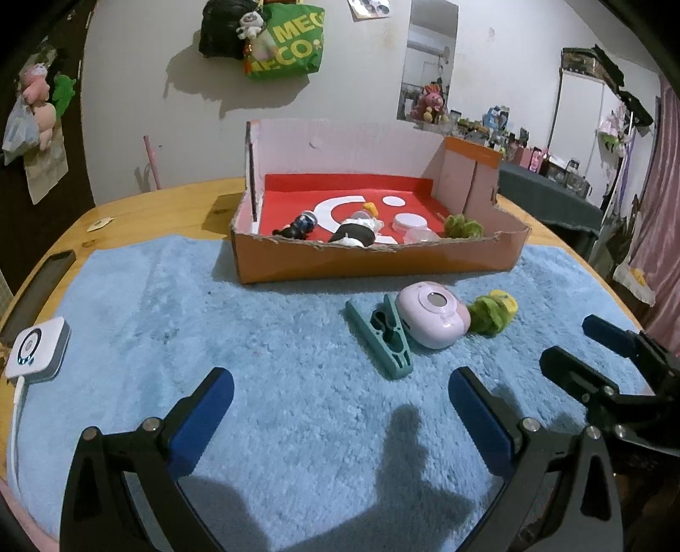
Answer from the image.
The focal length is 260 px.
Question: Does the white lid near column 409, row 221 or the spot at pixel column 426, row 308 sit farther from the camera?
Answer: Farther: the white lid near column 409, row 221

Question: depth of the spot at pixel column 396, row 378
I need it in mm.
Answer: About 142 millimeters.

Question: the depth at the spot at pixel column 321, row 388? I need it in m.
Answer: I'd say 0.137 meters.

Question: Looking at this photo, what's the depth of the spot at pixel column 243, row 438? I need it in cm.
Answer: About 10.9 centimeters from the camera.

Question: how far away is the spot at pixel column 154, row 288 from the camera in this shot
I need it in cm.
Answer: I'd say 16.5 centimeters.

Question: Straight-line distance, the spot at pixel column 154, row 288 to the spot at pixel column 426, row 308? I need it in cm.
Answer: Close to 19.9 centimeters.

